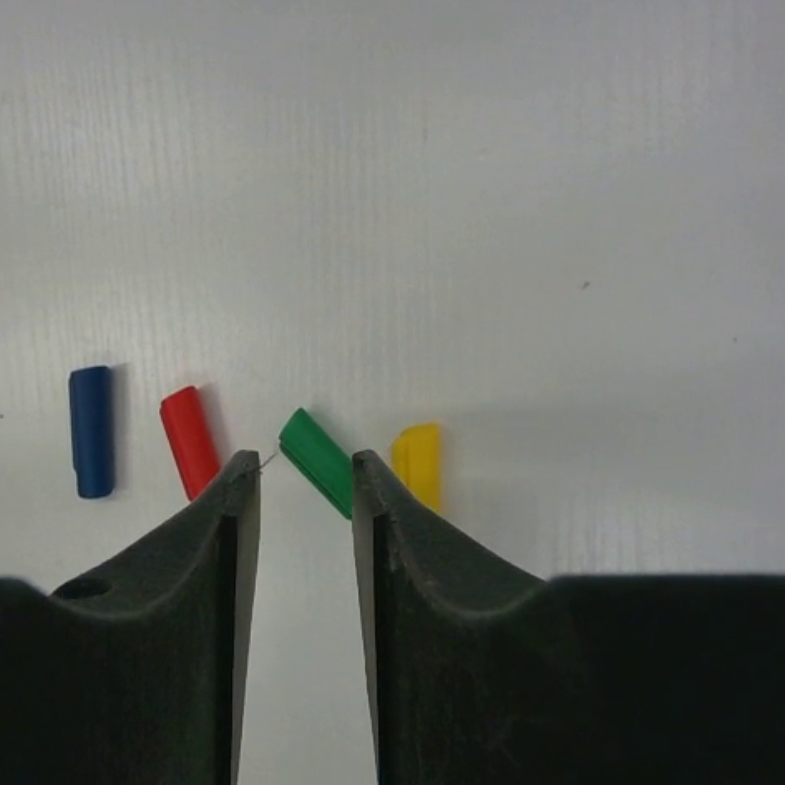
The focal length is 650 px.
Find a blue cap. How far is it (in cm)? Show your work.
Position in the image: (90, 385)
Opposite edges: (89, 367), (95, 497)
Size in the image = √((95 - 89)² + (497 - 367)²) = 130 px
Real size ≈ 4.0 cm
Distance = focal length · real size / size in the image = 650 · 4.0 / 130 = 20.0 cm
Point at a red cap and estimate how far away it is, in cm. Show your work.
Position in the image: (183, 415)
Opposite edges: (172, 448), (210, 436)
Size in the image = √((210 - 172)² + (448 - 436)²) = 40 px
Real size ≈ 1.2 cm
Distance = focal length · real size / size in the image = 650 · 1.2 / 40 = 19.5 cm
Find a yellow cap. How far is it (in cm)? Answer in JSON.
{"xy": [419, 445], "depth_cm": 18.4}
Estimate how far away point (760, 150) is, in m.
0.16
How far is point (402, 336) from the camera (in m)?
0.19
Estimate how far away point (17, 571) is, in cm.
22.1
